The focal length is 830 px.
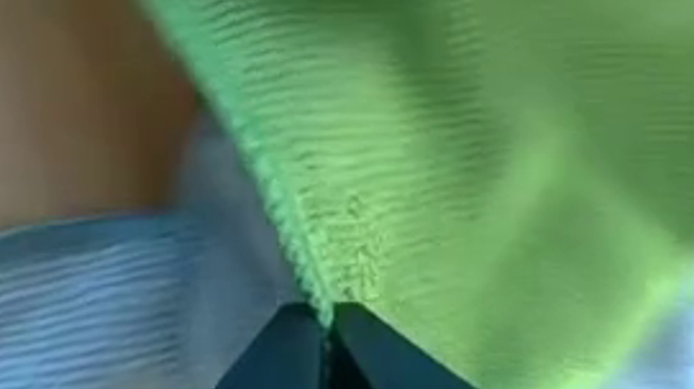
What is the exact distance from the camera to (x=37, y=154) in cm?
12.7

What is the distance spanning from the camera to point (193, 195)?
0.136 metres

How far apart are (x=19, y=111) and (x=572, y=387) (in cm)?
10.7

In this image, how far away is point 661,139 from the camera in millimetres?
138

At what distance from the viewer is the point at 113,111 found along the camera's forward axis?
131 mm

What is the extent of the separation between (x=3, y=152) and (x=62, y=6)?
0.081 feet

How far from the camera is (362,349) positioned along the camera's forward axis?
8.9cm

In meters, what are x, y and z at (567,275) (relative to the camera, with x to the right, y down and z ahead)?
(0.037, 0.014, 0.147)

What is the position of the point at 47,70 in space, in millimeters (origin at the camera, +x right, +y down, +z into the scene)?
(-47, -19, 125)

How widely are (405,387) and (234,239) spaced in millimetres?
58

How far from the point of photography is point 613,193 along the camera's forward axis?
144 mm

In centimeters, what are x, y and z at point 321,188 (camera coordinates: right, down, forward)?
(-0.4, -0.1, 12.2)

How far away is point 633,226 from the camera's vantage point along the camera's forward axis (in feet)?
0.483

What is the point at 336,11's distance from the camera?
123mm

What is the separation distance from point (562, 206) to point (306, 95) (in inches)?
1.94

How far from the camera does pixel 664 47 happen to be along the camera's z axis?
129 mm

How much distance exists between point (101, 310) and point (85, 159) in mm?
25
